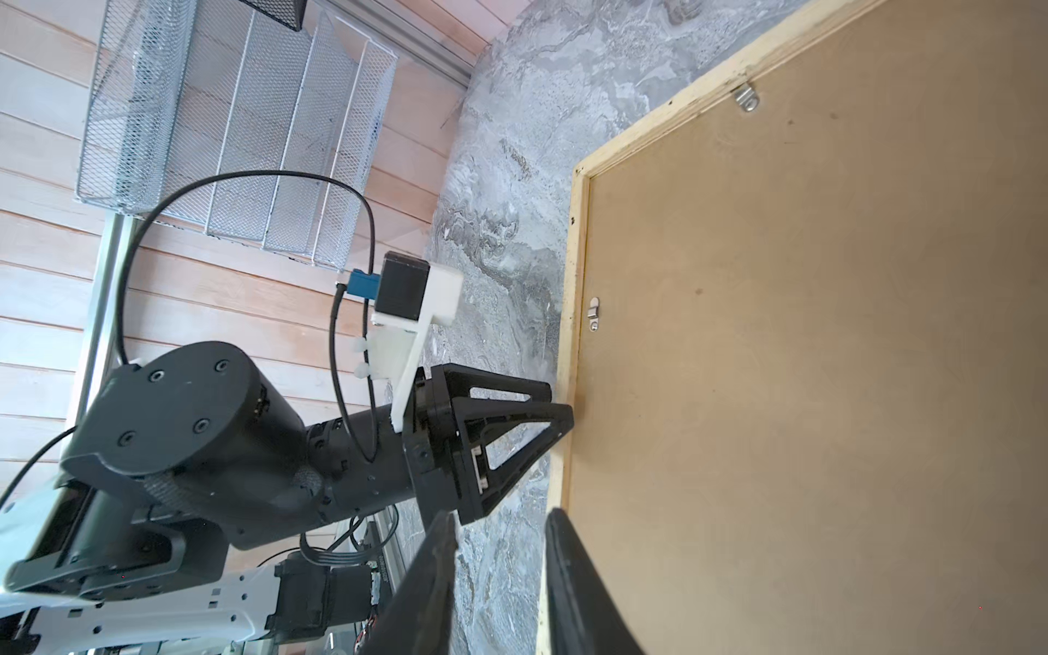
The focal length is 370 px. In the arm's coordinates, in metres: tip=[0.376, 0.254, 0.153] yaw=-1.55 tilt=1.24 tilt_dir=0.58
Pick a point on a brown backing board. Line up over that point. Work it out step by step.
Brown backing board: pixel (805, 392)
Going straight down, the gripper lands at: (749, 521)
Error right in the picture ≈ 0.037 m
Error up in the picture ≈ 0.045 m
Picture right, in the arm's axes = (cos(yaw), sin(yaw)) = (cos(-1.55), sin(-1.55)) = (0.021, -1.000)
Picture up, in the arm's axes = (-sin(yaw), cos(yaw)) = (1.000, 0.021)
Move = error right · picture right + error up · picture up = 0.037 · (0.021, -1.000) + 0.045 · (1.000, 0.021) = (0.046, -0.036) m
New position = tip + move = (0.376, 0.254) + (0.046, -0.036) = (0.422, 0.218) m
Length of the move = √(0.046² + (-0.036)²) = 0.058 m
Lined up to begin with (within 0.02 m)? 0.058 ≥ 0.02, so no
